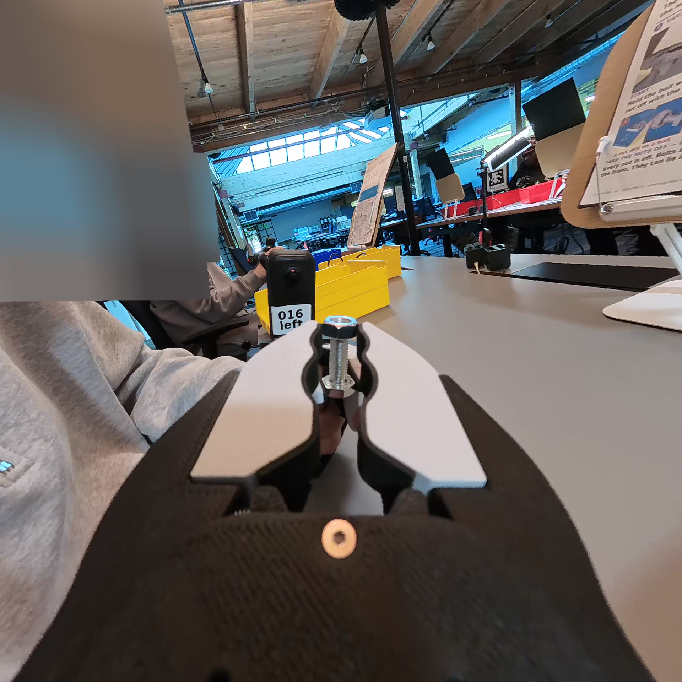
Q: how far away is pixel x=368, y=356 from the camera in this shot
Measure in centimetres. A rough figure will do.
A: 10 cm
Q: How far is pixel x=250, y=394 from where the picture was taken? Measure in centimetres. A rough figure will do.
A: 9 cm
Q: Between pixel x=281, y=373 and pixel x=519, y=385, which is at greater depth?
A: pixel x=519, y=385
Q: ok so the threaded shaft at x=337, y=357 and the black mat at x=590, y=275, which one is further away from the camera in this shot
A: the black mat
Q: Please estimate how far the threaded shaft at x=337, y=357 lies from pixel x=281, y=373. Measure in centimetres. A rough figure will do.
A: 6 cm
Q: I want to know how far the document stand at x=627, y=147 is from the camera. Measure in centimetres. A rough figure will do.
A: 32 cm
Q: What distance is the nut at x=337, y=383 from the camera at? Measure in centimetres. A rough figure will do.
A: 15 cm
